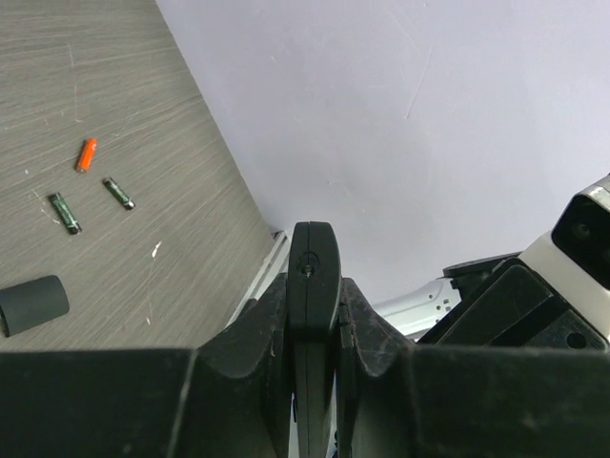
The worktop near [10, 76] sits 40 centimetres from the camera.
The camera sees the point at [182, 54] at a depth of 69 centimetres.
The point at [78, 185] has a depth from the camera of 44 centimetres.
From the lens, the orange battery near [87, 154] is about 45 centimetres away.
The point at [76, 290] appears at a camera distance of 40 centimetres.
Of the point at [233, 168] and the point at [103, 267], the one nearer the lens is the point at [103, 267].
Looking at the point at [285, 246] and the point at [87, 117], the one further back is the point at [285, 246].
